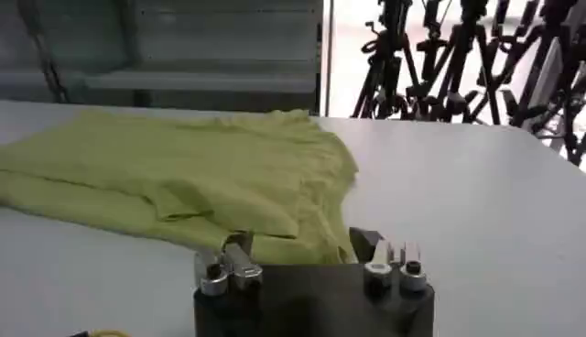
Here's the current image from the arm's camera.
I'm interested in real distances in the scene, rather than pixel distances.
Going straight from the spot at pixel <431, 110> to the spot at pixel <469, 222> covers 97.9 centimetres.
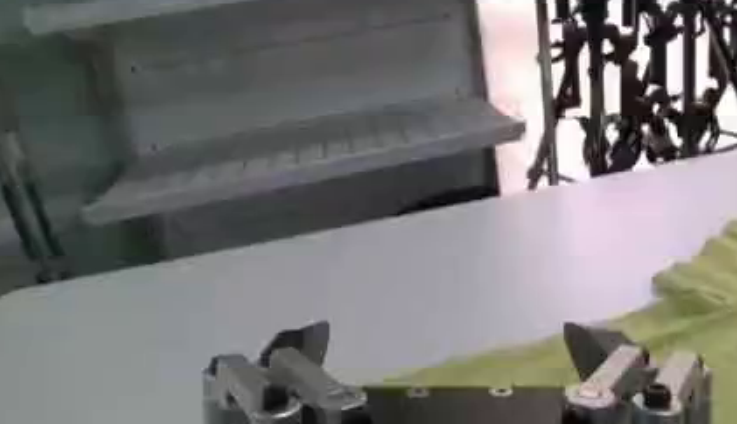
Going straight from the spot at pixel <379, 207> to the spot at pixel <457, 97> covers 35.7 centimetres.
